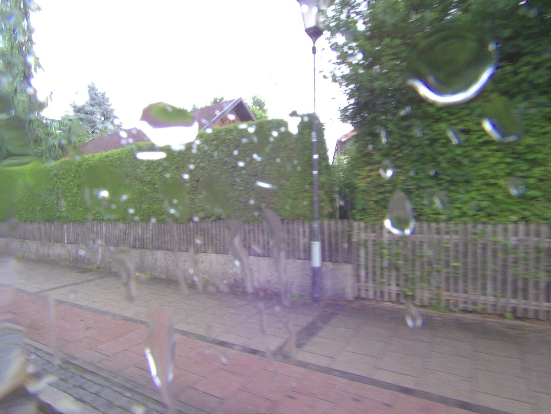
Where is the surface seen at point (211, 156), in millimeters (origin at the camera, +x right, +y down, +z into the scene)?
(-1098, -830, 5759)

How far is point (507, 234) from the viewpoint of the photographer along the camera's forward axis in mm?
3806

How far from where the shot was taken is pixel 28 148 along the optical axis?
1479 centimetres

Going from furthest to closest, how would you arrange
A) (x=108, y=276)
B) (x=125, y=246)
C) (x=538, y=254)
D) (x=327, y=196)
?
(x=125, y=246) → (x=108, y=276) → (x=327, y=196) → (x=538, y=254)

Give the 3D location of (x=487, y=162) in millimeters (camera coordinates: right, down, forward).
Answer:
(2372, -480, 3916)

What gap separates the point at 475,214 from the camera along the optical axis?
3.95 metres

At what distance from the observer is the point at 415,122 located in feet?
13.5

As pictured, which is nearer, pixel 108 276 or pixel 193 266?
pixel 193 266

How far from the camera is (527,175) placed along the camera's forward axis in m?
3.78

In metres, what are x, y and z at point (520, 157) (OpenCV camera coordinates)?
(2.63, -0.51, 3.77)

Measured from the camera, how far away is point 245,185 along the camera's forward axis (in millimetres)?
5390

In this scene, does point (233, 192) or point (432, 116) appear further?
point (233, 192)

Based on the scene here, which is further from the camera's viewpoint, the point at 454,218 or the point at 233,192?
the point at 233,192

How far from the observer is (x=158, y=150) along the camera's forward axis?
21.8 ft

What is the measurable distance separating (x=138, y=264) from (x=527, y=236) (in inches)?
253

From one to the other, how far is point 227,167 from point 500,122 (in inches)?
145

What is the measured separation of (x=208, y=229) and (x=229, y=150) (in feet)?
4.71

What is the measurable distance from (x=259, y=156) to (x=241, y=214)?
0.96 m

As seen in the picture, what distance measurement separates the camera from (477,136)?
395 cm

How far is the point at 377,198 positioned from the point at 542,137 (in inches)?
69.8

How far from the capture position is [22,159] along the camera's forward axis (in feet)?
46.6

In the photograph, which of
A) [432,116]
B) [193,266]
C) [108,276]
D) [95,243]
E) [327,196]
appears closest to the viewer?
[432,116]

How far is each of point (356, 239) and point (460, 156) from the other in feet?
5.06
